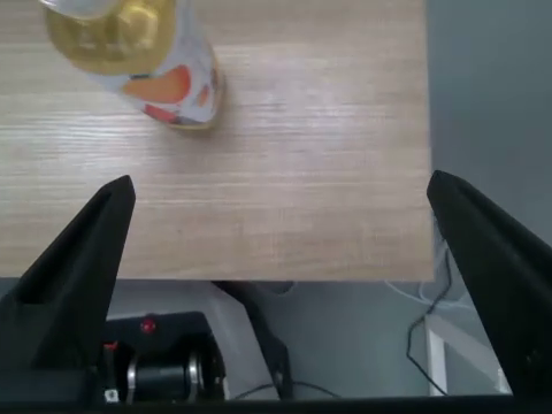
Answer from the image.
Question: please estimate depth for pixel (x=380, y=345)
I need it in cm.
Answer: 104.4 centimetres.

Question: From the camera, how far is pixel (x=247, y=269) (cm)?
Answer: 31.3 centimetres.

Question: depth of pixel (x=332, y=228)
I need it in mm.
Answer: 313 millimetres.

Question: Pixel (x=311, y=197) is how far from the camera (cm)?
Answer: 31.4 centimetres.

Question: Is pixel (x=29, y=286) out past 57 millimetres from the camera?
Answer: Yes.

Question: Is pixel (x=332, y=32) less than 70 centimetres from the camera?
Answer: Yes.

